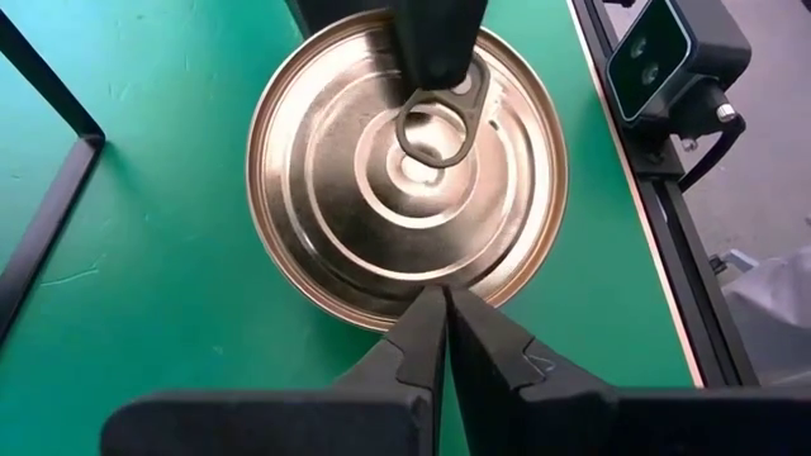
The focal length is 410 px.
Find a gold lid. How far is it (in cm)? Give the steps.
Position in the image: (406, 166)
Endpoints: (247, 200), (560, 129)
Size in the image = √((560 − 247)² + (200 − 129)²) = 321 px
Actual size ≈ 8.9 cm
Depth = focal length × actual size / size in the image = 410 × 8.9 / 321 = 11.4 cm
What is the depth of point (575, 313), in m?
0.150
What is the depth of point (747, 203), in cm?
122.0
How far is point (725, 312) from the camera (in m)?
0.154
